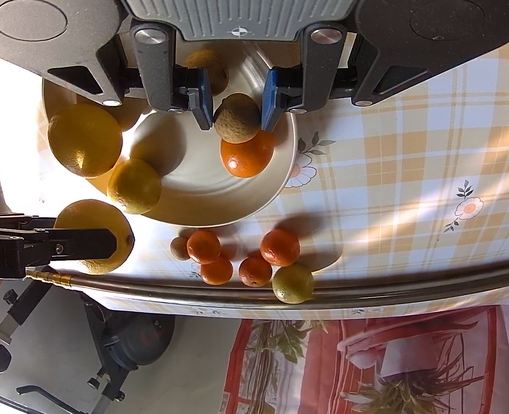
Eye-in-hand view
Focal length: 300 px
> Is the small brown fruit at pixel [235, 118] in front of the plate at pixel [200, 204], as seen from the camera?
yes
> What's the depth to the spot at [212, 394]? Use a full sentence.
The camera sees the spot at [212, 394] at a depth of 1.260 m.
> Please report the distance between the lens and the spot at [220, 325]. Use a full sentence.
Seen from the camera, the spot at [220, 325] lies at a depth of 1.492 m.
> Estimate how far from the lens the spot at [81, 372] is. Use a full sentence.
The z-distance from the camera to the spot at [81, 372] is 1.100 m.
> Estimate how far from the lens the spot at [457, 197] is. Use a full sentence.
The spot at [457, 197] is at a depth of 0.223 m.
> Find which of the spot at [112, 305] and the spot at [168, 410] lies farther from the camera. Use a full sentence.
Seen from the camera, of the spot at [112, 305] and the spot at [168, 410] the further one is the spot at [168, 410].
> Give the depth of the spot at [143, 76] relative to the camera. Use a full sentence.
Measured from the camera, the spot at [143, 76] is 0.076 m away.
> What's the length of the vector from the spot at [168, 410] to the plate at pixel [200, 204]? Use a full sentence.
In the real scene, the spot at [168, 410] and the plate at pixel [200, 204] are separated by 1.508 m, point to point.
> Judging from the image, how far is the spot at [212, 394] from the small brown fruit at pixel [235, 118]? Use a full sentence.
The Euclidean distance from the spot at [212, 394] to the small brown fruit at pixel [235, 118] measures 1.497 m.
